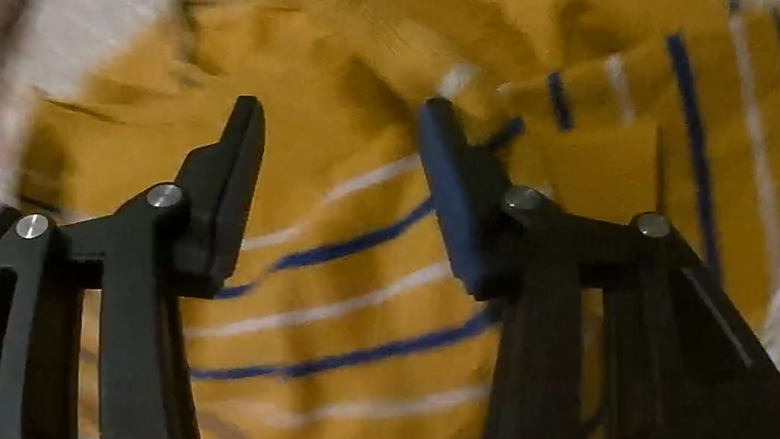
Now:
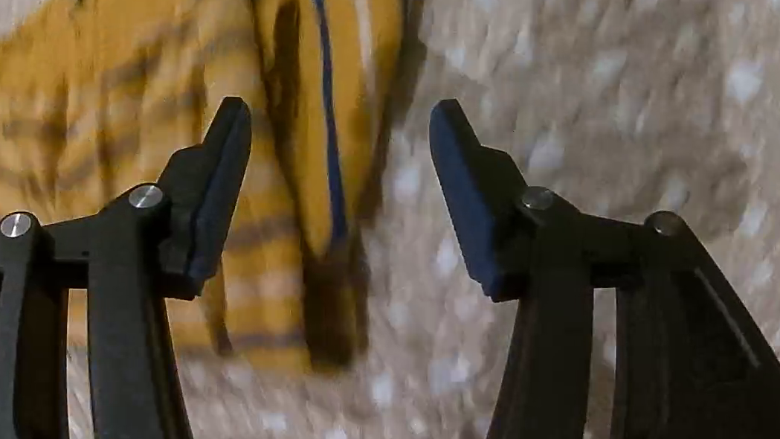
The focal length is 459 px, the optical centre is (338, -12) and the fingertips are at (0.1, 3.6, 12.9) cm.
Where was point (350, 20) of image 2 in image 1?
[744, 160]
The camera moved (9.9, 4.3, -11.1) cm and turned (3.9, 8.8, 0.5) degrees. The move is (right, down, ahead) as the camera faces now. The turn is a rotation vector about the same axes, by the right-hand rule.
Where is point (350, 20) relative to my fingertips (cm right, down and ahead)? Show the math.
In image 1: (744, 160)
Lens distortion: too large to triangulate
Depth ≈ 21.1 cm
Right of the camera = (x − centre x) × depth / focal length = (350 − 338) × 21.1 / 459 = 0.6 cm
Down from the camera = (y − centre y) × depth / focal length = (20 − (-12)) × 21.1 / 459 = 1.5 cm
Offset = (right, down, depth) − fingertips = (0.6, 1.5, 21.1) − (0.1, 3.6, 12.9) = (0.5, -2.1, 8.2) cm
Would closing now pinch that exact spot? no
